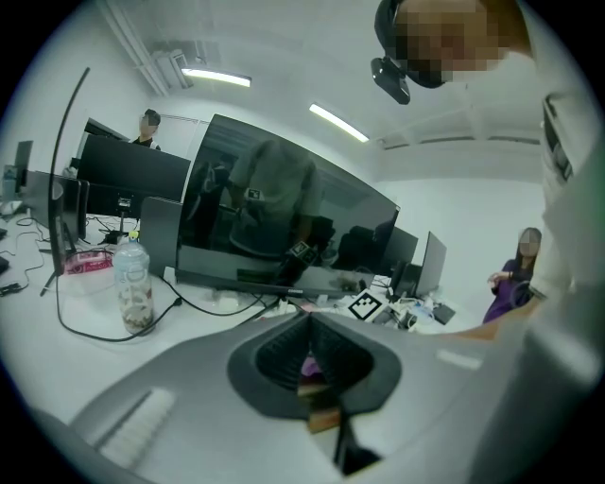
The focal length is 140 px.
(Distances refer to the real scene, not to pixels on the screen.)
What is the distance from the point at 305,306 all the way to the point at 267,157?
47.3 cm

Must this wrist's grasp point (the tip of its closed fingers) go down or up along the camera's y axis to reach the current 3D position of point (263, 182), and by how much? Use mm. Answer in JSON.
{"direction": "up", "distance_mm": 179}

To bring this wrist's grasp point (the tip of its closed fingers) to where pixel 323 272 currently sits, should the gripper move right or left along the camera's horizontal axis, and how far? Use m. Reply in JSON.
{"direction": "right", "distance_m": 0.045}

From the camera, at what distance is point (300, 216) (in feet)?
1.106

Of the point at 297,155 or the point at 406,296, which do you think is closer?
the point at 297,155

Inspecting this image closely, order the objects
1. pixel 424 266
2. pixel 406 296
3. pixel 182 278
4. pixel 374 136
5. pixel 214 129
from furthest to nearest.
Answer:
1. pixel 374 136
2. pixel 406 296
3. pixel 424 266
4. pixel 182 278
5. pixel 214 129

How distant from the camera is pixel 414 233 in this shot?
2464 millimetres

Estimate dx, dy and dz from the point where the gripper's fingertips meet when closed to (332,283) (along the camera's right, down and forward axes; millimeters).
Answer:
(76, 80, 330)

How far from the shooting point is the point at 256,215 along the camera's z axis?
298 millimetres

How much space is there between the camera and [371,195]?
40.8 centimetres

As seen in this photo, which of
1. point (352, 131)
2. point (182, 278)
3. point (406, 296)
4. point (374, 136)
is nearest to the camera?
point (182, 278)

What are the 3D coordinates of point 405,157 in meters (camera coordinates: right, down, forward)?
(2.463, -2.095, 2.814)

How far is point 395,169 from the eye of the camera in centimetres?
302.6

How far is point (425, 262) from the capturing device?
67.8cm

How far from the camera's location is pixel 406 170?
9.119 feet

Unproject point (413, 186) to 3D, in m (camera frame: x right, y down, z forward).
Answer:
(2.374, -1.211, 2.590)

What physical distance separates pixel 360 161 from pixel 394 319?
3.926 metres

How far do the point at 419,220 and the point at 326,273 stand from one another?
3.028m

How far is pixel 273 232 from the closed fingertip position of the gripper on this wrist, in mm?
240

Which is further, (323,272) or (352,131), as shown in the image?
(352,131)

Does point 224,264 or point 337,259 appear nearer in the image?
point 224,264

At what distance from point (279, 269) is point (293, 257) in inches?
1.89

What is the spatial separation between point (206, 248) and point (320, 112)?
108.85 inches

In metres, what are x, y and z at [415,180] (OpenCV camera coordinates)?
(2.431, -1.366, 2.560)

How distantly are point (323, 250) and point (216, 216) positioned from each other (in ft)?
0.906

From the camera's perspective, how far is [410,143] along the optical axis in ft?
8.525

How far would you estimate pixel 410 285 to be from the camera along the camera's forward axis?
0.869 m
